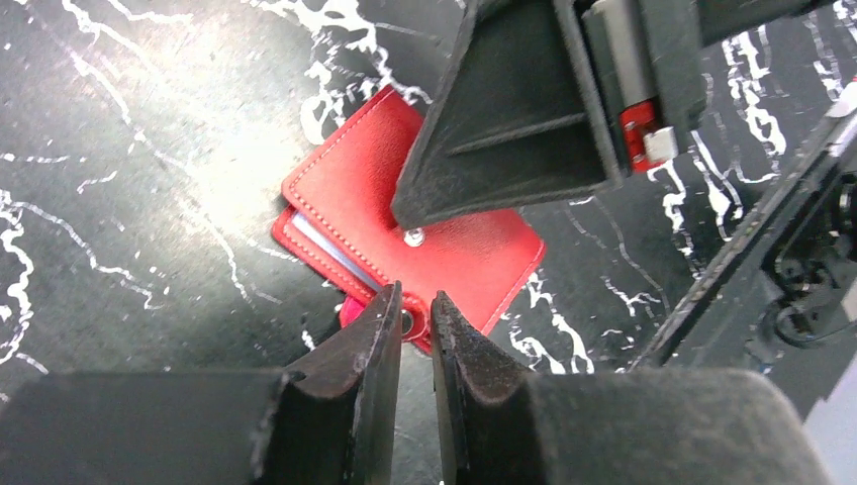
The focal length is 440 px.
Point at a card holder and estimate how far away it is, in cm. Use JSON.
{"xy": [344, 198], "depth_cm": 17.0}
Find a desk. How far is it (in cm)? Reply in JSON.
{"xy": [120, 152], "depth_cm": 16.1}
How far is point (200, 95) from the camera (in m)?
0.172
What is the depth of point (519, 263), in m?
0.201
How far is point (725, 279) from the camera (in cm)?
28.1
